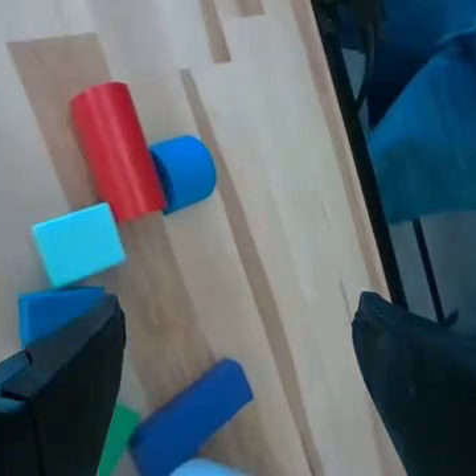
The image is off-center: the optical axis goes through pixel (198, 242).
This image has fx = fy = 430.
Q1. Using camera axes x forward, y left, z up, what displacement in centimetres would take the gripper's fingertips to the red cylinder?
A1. 8.4, 5.0, 6.7

